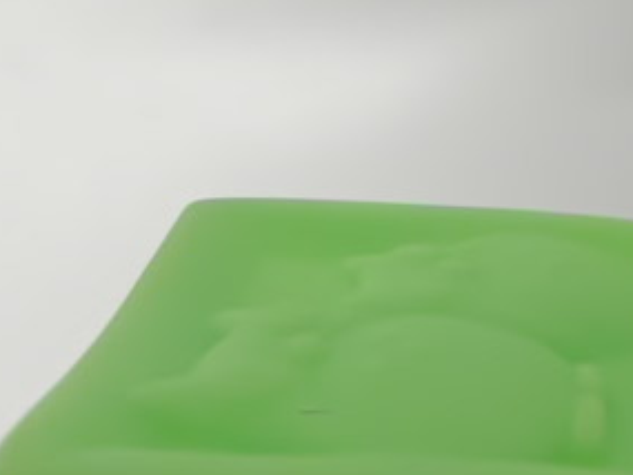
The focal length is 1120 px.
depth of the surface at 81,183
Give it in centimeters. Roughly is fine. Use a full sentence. The photo places the surface at 81,183 at a depth of 29 cm.
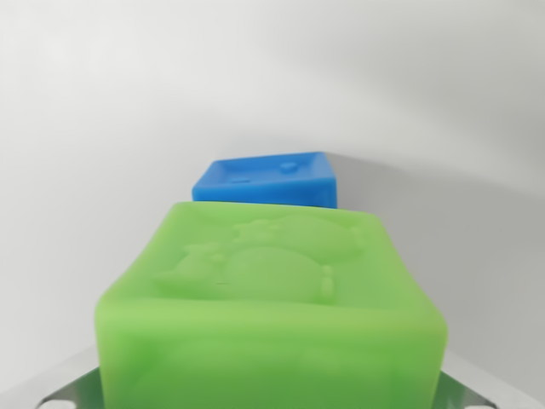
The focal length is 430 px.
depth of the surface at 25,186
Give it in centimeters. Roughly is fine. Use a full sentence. The photo places the surface at 25,186 at a depth of 21 cm.
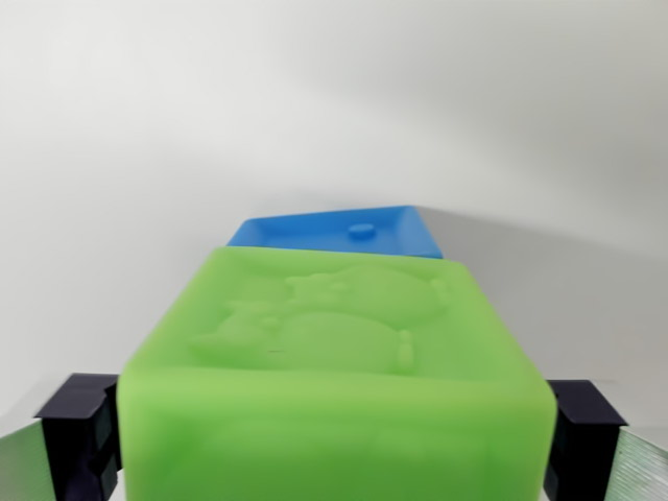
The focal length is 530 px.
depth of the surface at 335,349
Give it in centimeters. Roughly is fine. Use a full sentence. The photo places the surface at 335,349 at a depth of 8 cm.
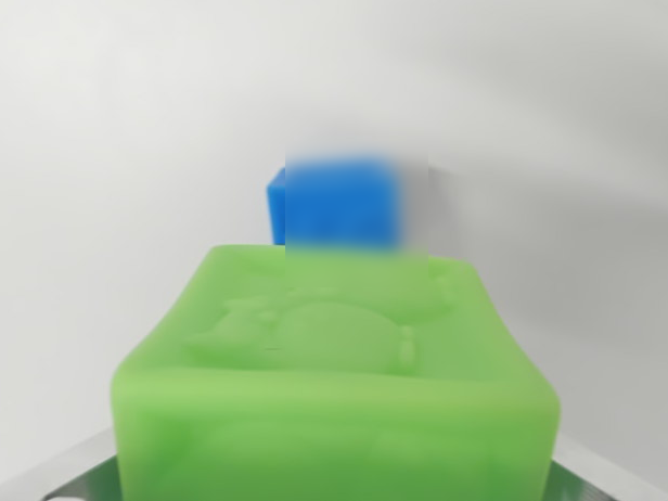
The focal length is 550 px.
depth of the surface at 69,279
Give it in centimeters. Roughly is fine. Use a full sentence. The photo places the surface at 69,279 at a depth of 30 cm.
